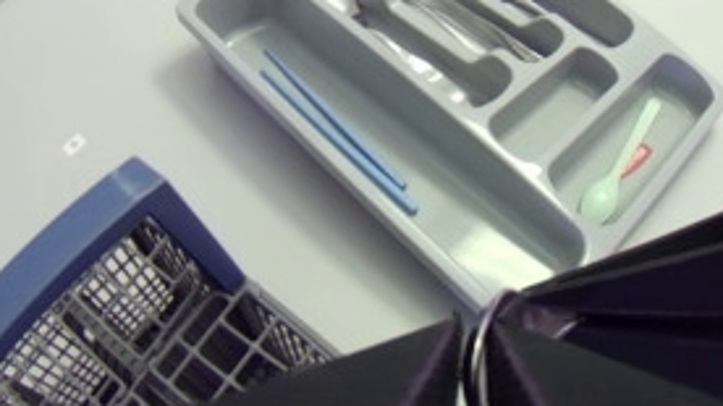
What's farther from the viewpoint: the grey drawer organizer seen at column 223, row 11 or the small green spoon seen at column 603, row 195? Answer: The grey drawer organizer
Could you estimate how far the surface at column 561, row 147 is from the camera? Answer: 37.4cm
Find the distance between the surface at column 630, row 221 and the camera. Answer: 35.3cm
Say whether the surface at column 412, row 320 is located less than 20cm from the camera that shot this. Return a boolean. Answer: False
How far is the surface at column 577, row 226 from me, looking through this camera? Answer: 35.0cm
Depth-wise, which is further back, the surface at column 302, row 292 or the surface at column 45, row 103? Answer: The surface at column 45, row 103
